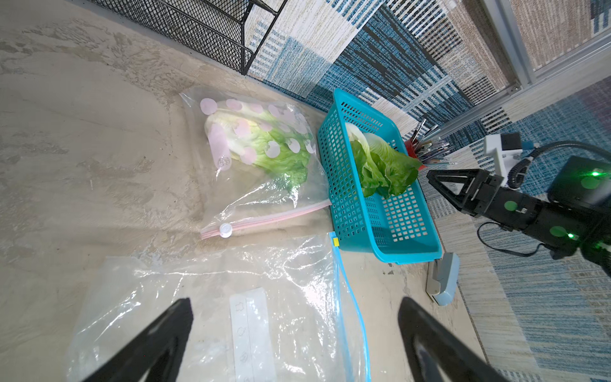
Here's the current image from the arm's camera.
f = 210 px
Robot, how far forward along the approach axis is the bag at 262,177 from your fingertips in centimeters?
Around 24.0 cm forward.
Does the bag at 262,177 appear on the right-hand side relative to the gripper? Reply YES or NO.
NO
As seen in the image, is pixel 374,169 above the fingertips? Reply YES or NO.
YES.
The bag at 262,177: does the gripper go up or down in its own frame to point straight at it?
It's down.
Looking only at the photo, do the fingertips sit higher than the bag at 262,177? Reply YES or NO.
NO.
